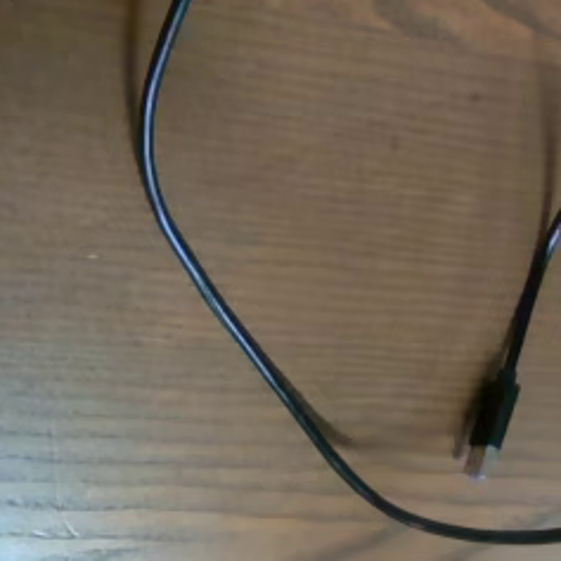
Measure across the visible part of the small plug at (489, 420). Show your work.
Real span: about 4.5 cm
Opposite edges: (471, 474), (508, 369)
Apparent span = sqrt((508 - 471)^2 + (474 - 369)^2) = 111 px
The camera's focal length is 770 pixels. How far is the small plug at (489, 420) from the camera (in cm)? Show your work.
Depth = focal length * real span / apparent span = 770 * 4.5 / 111 = 31.2 cm
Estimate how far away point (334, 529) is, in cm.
29.8
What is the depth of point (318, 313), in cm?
27.6
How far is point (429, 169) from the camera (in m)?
0.281
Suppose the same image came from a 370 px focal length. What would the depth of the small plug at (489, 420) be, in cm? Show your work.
Depth = focal length * real span / apparent span = 370 * 4.5 / 111 = 15.0 cm
